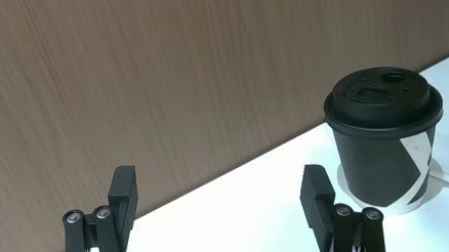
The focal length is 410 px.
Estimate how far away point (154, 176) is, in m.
0.421
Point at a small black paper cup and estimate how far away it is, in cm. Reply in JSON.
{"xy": [383, 139], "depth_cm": 29.4}
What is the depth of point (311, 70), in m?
0.468
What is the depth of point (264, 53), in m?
0.434
